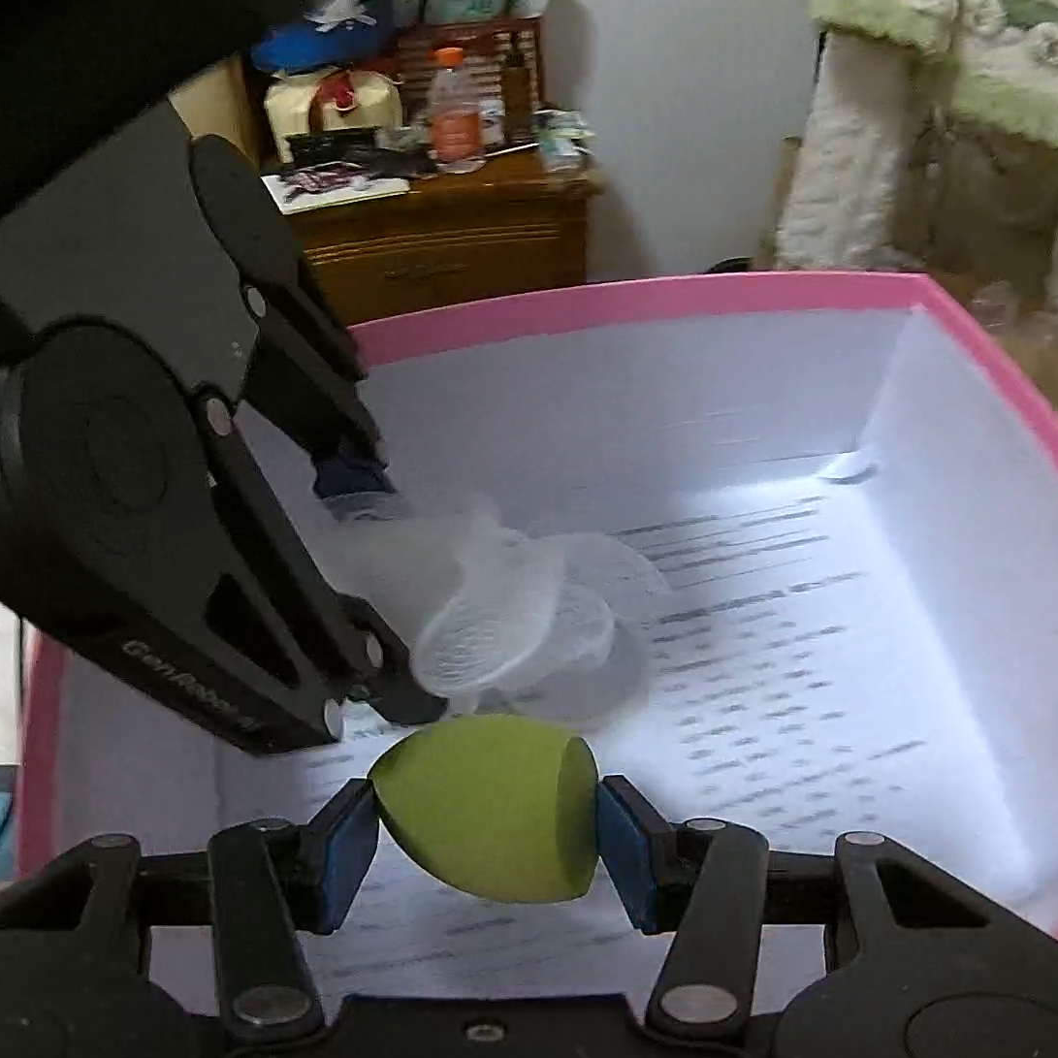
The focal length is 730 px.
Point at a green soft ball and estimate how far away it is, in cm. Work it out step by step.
Location: (491, 799)
Edges: (483, 716), (483, 898)
Size in pixels = 898 − 716 = 182 px
Real size ≈ 3.6 cm
Distance from the camera = focal length × real size ÷ size in pixels = 730 × 3.6 ÷ 182 = 14.4 cm
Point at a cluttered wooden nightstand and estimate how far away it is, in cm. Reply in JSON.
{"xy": [496, 230], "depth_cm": 82.6}
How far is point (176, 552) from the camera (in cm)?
9.9
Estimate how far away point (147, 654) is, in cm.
9.8
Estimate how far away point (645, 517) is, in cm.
28.5
